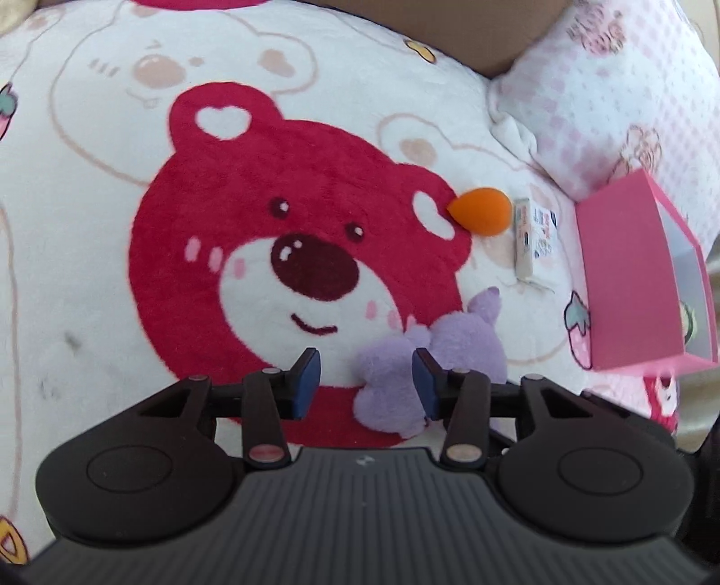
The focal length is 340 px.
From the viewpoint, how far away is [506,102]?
31.5cm

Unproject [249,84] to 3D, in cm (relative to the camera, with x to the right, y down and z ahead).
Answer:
(-8.6, -14.7, 21.6)

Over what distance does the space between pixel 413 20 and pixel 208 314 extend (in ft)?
1.143

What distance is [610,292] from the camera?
0.922 feet

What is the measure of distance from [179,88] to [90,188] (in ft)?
0.327

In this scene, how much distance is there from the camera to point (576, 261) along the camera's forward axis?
318mm

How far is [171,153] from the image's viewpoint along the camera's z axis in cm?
17.9

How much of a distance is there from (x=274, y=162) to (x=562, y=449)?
0.215 m

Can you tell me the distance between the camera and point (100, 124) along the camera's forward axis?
16.1 cm

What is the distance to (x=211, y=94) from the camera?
0.201m

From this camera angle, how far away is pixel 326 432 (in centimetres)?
16.9

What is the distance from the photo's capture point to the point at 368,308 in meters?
0.205

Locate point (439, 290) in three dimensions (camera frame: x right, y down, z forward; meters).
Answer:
(0.054, 0.009, 0.233)

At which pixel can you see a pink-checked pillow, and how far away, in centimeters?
[607,90], 26.4 centimeters

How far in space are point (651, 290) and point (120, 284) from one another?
1.356ft

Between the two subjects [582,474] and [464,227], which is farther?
[464,227]

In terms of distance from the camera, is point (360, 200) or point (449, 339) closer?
point (449, 339)
